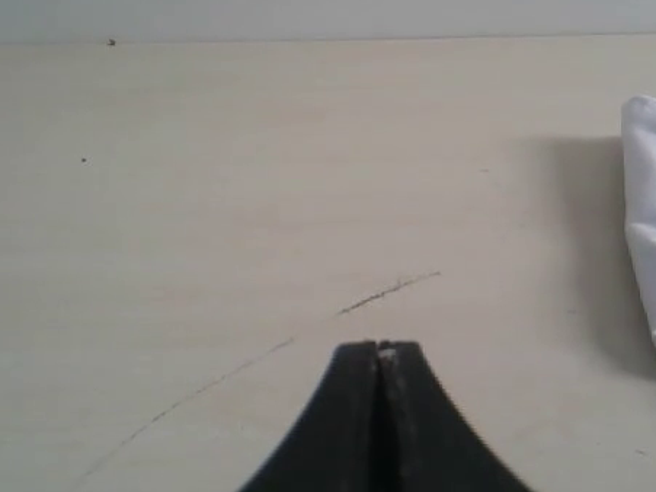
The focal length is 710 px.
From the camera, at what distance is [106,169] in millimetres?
508

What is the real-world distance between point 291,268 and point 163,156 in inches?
6.39

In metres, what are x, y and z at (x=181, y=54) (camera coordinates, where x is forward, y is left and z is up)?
(0.657, 0.134, 0.175)

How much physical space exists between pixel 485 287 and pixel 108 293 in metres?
0.207

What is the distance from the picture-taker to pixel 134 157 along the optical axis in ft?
1.700

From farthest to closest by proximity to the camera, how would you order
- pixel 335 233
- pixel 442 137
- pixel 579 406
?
1. pixel 442 137
2. pixel 335 233
3. pixel 579 406

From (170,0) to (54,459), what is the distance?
456mm

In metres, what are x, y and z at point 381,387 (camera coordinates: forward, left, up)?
(0.099, -0.007, -0.019)

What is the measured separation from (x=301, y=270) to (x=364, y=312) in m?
0.051

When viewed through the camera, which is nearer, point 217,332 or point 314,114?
point 217,332

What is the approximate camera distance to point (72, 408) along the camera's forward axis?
345mm

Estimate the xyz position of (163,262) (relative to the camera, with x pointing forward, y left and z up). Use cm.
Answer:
(42.4, 9.5, -0.9)

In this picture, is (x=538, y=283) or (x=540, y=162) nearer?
(x=538, y=283)

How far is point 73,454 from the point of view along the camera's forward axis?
325 millimetres

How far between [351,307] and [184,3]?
39.7 centimetres

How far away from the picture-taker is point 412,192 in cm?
46.3

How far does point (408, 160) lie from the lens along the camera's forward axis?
494mm

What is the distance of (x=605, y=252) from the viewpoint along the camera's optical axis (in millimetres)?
406

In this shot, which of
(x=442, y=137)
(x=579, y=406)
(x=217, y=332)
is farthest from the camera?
(x=442, y=137)

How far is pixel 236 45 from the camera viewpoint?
2.197 feet

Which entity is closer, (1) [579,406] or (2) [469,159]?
(1) [579,406]

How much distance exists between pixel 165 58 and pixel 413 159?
280 millimetres

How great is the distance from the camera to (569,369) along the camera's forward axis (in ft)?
1.118
